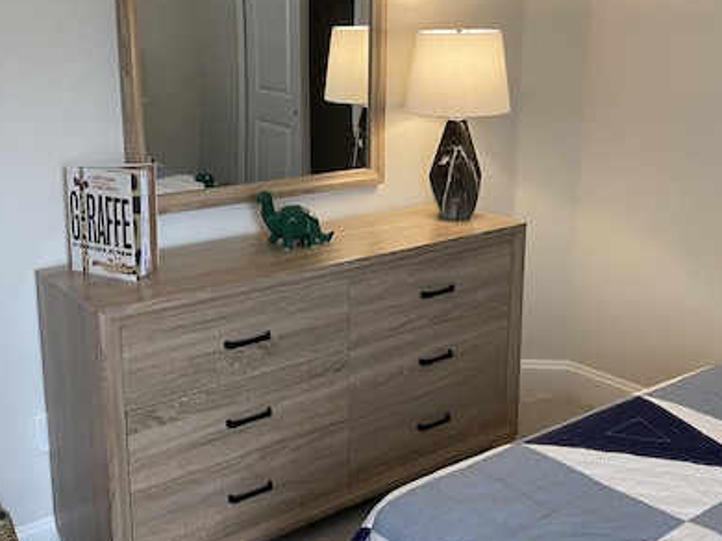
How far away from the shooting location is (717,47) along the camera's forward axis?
292cm

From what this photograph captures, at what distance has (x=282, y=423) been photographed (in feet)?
8.09

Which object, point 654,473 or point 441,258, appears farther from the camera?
point 441,258

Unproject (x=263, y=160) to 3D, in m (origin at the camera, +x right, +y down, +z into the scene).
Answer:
(-0.29, -0.33, 2.72)

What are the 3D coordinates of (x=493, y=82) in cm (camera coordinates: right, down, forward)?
(41, -58, 281)

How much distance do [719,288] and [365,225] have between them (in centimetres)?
122

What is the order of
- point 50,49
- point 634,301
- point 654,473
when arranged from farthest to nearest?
point 634,301, point 50,49, point 654,473

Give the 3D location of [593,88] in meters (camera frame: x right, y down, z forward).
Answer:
(0.84, -0.66, 3.28)

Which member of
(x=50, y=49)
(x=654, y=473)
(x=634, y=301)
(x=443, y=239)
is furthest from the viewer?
(x=634, y=301)

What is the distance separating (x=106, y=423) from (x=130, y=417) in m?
0.06

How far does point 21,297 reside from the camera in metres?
2.38

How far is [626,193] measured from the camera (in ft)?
10.8

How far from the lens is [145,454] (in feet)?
7.30

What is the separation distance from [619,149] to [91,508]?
6.92ft

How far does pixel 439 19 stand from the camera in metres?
3.11

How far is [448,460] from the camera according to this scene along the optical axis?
2.92m

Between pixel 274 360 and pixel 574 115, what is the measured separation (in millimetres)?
1596

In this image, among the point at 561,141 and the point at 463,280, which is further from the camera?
the point at 561,141

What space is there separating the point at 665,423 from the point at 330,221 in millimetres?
1316

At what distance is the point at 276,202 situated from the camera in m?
2.78

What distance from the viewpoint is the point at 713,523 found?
5.23ft

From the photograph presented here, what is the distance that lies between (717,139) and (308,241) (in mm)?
1410
